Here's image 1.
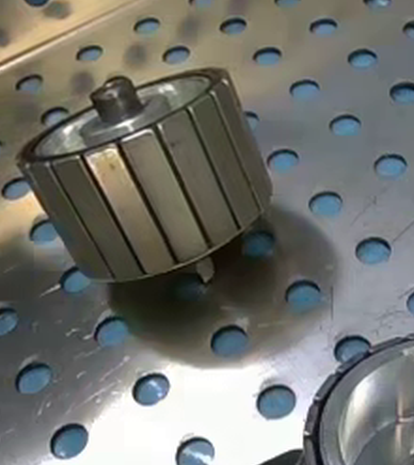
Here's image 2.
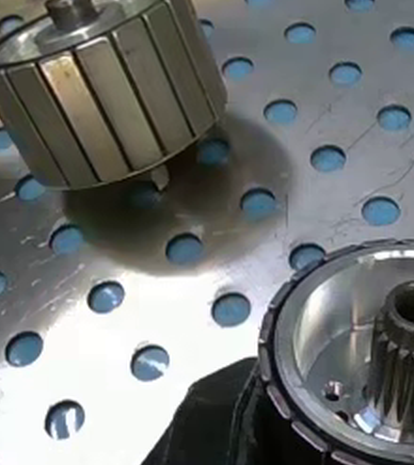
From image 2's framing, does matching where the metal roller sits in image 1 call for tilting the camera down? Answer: no
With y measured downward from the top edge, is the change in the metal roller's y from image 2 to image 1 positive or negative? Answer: positive
